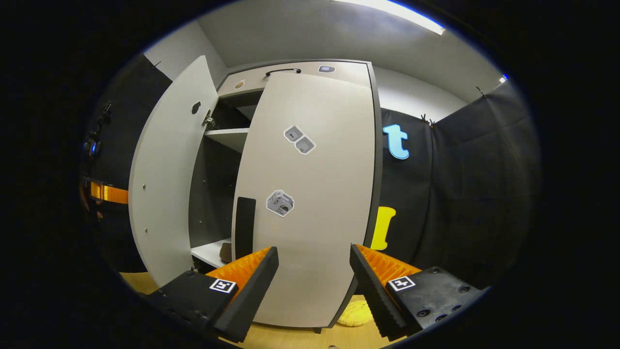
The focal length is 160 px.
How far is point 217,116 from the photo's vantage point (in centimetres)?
43.1

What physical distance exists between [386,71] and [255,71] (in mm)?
1591

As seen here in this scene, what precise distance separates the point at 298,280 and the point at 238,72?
0.804 m

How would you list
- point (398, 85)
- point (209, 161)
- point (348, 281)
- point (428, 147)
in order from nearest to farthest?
point (348, 281)
point (209, 161)
point (428, 147)
point (398, 85)

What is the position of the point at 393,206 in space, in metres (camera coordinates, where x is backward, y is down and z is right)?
(-0.871, 0.203, 0.527)

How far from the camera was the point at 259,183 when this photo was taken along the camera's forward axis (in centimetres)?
30.4

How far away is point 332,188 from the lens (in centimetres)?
29.6

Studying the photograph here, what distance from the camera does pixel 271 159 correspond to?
12.10 inches

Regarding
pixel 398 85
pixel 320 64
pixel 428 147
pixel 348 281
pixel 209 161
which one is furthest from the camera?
pixel 398 85

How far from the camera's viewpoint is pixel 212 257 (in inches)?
14.25

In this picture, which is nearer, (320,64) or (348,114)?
(348,114)

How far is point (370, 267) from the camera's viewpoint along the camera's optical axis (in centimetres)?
9.1

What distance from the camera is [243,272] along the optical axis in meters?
0.086

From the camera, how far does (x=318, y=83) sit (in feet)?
1.073

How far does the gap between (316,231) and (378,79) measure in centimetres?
166.1

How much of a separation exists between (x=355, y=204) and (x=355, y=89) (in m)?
0.323

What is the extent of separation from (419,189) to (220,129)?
1160 mm

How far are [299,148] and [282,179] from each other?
0.258 feet

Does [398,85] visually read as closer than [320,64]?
No

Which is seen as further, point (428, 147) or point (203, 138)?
point (428, 147)

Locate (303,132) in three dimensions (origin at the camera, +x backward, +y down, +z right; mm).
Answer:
(-310, -111, -16)

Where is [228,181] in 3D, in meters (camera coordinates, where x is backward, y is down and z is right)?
(-0.578, 0.010, -0.344)

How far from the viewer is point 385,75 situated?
113.1 centimetres
